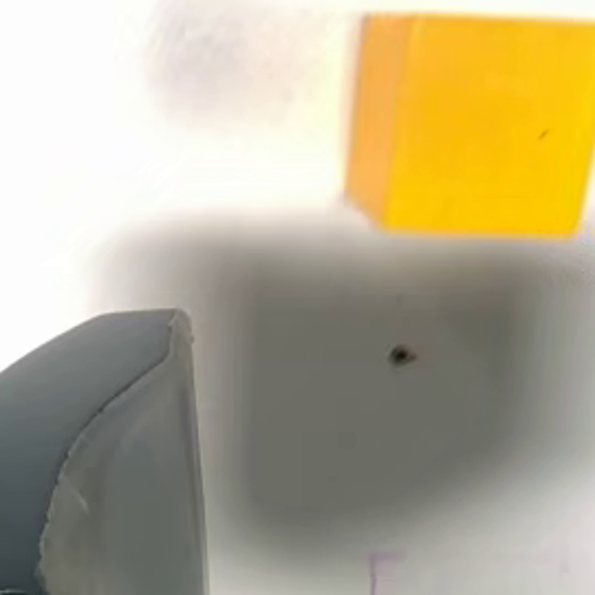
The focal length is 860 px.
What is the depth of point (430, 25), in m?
0.16
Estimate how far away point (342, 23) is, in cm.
19.4
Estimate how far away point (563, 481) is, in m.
0.24
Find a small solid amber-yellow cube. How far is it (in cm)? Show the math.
Pixel: (477, 111)
Endpoints: (474, 233), (488, 18)
Apparent span = √((488 − 474)² + (233 − 18)²) = 215 px
Physical span ≈ 4.0 cm
Depth = focal length × physical span / apparent span = 860 × 4.0 / 215 = 16.0 cm
